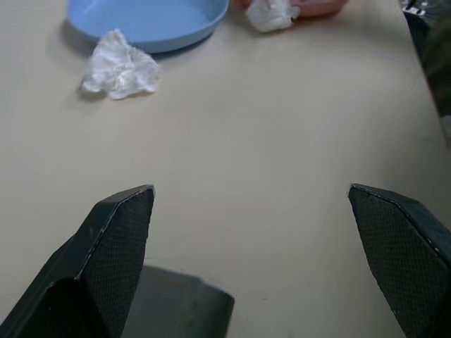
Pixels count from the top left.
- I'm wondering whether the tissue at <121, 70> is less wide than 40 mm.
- nope
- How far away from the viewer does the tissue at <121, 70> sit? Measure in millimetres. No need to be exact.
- The tissue at <121, 70> sits about 260 mm away.
